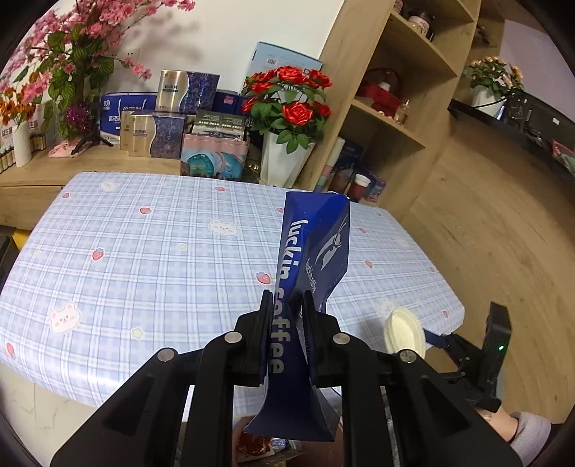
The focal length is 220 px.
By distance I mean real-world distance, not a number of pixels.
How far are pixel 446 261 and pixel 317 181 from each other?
62.6 cm

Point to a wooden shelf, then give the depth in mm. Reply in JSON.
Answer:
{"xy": [397, 128], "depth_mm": 636}

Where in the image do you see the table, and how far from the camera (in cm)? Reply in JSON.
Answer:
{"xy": [144, 252], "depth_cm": 34.4}

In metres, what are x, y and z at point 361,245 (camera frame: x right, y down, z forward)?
(0.215, 0.019, 0.604)

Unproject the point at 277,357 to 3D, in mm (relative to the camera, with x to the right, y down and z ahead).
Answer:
(-4, 50, 83)

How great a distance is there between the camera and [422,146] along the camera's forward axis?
0.731 metres

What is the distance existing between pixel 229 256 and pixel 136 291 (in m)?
0.188

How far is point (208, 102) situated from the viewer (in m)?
0.633

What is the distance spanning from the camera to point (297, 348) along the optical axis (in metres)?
0.088

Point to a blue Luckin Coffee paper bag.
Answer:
(313, 252)

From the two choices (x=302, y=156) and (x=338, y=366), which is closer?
(x=338, y=366)

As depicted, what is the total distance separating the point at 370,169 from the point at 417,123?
0.356 m

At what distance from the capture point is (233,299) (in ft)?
1.127

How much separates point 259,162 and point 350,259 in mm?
545

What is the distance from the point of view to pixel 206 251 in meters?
0.403

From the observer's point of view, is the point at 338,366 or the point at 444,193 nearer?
the point at 338,366

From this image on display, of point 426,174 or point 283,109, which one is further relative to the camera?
point 426,174

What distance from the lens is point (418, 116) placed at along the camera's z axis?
72.3 cm

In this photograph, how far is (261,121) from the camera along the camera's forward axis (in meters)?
0.614

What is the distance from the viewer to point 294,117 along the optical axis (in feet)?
1.688
